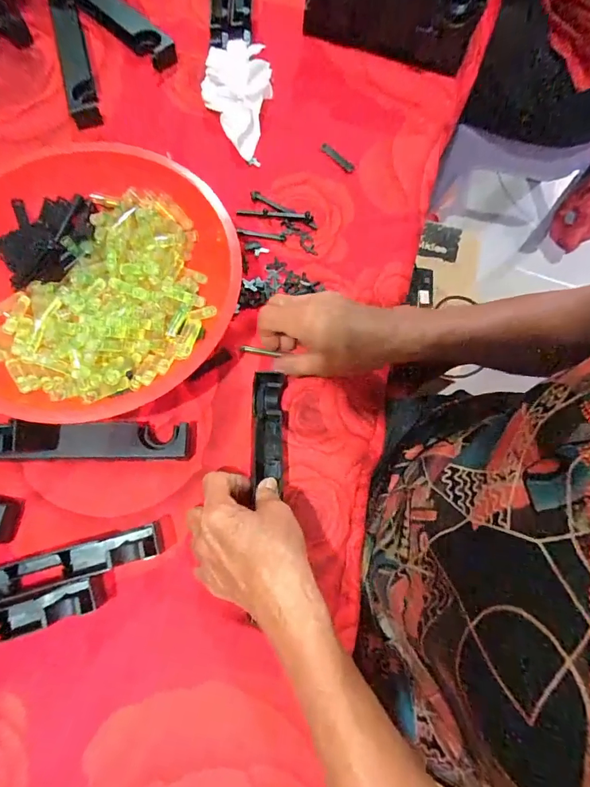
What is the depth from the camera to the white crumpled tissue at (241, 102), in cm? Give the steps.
Edges: (260, 43), (240, 156)
Physical size across the view ≈ 12.2 cm
Apparent size = √((260 - 240)² + (156 - 43)²) = 115 px
Focal length ≈ 410 px
Depth = focal length · physical size / apparent size = 410 · 12.2 / 115 = 43.5 cm
